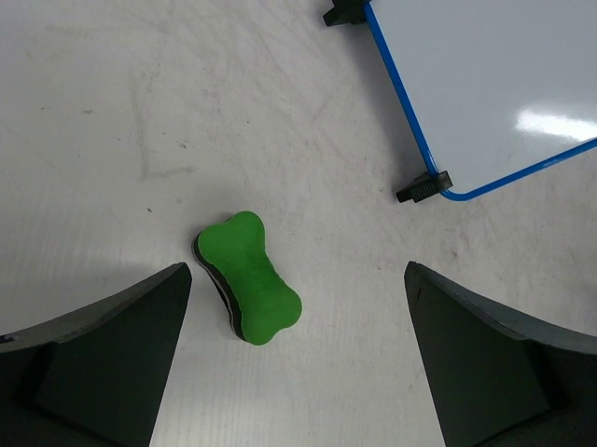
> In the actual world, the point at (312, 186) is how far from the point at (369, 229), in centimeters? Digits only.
5.7
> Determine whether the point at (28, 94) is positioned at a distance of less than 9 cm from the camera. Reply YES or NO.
NO
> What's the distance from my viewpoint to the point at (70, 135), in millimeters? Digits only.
183
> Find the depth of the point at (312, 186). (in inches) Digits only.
10.0
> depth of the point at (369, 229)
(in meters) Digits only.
0.275
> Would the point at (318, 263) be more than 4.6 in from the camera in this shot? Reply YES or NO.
YES
